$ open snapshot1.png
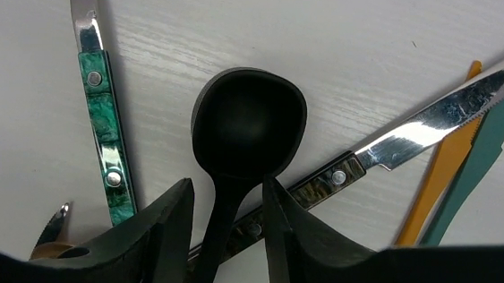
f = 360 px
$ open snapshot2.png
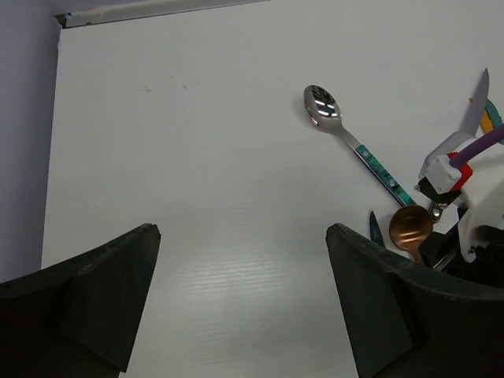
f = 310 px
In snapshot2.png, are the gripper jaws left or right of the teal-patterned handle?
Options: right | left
left
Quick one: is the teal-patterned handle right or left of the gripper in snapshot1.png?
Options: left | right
left
